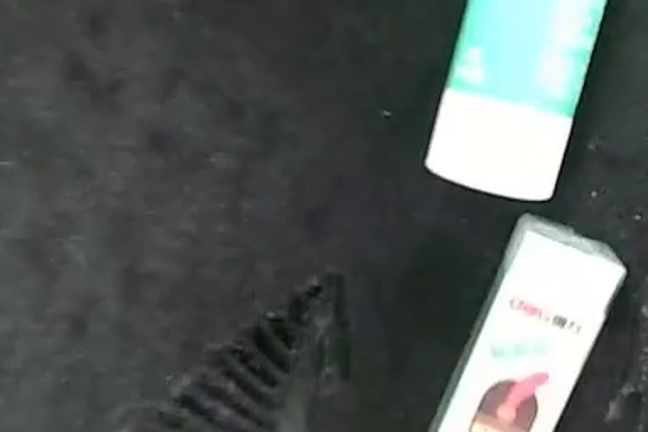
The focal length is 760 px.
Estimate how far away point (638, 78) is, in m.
0.127
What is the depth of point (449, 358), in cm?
14.1
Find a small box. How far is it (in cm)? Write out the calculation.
Position in the image: (557, 279)
Edge pixels: (451, 382), (554, 428)
Apparent size = √((554 − 451)² + (428 − 382)²) = 113 px
Physical size ≈ 1.8 cm
Distance = focal length × physical size / apparent size = 760 × 1.8 / 113 = 12.1 cm
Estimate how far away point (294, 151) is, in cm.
13.8
